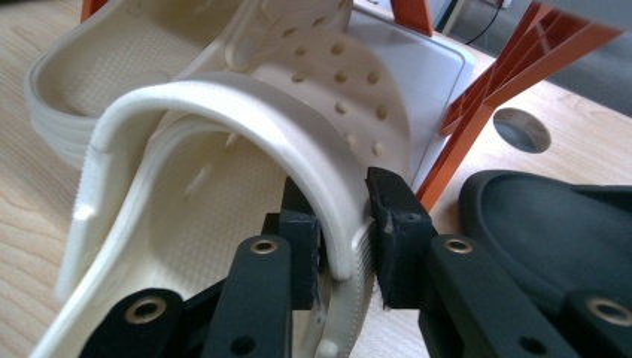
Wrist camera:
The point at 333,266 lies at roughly 0.08 m from the camera.
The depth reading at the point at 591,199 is 0.20 m.
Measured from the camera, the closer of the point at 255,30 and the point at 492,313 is the point at 492,313.
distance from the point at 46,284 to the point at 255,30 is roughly 0.17 m
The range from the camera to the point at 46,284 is 0.16 m.
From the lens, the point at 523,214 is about 0.19 m away.
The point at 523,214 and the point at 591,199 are 0.05 m apart.
